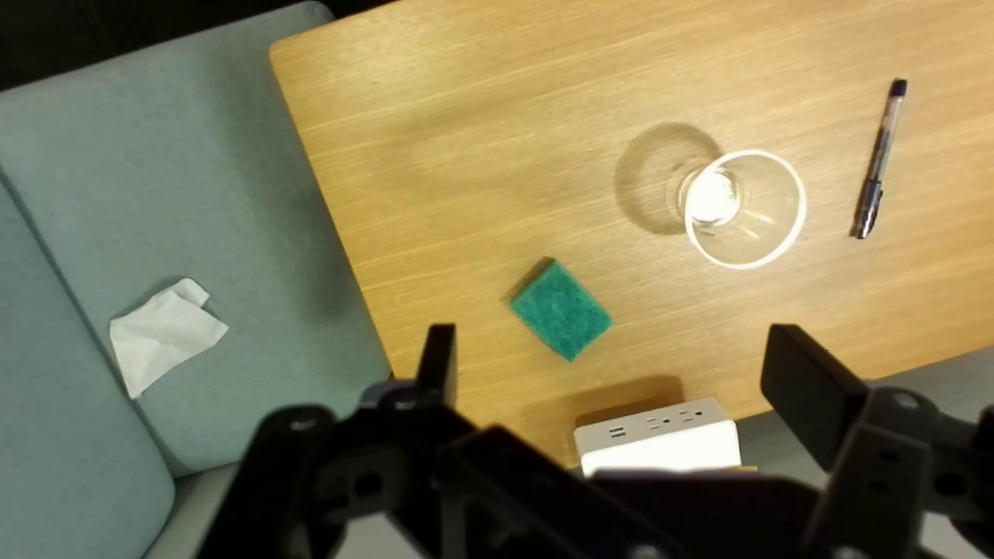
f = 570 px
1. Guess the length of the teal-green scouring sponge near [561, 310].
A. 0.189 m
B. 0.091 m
B.
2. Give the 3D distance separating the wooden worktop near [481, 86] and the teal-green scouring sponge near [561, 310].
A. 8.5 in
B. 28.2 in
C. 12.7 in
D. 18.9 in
A.
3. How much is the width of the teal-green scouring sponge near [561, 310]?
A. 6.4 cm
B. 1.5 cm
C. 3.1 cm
A.
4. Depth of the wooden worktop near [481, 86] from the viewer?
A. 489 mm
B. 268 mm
A.
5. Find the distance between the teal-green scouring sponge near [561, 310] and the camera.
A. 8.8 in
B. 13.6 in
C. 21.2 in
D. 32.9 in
C.
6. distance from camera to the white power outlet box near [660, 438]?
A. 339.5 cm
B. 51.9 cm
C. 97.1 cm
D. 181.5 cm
B.
